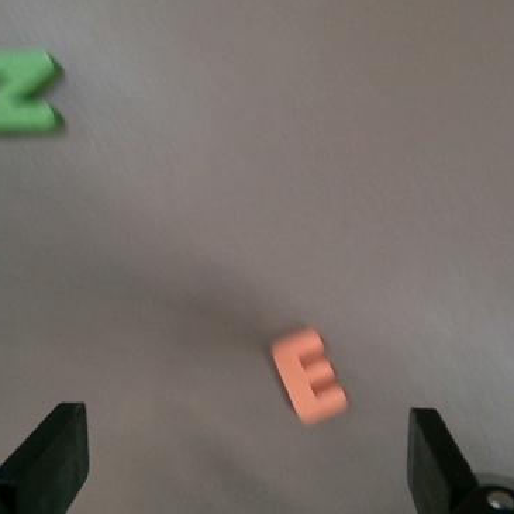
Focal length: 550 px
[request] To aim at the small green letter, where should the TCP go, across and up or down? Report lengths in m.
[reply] 0.092 meters to the left and 0.117 meters up
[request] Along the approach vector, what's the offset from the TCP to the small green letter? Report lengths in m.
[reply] roughly 0.055 meters
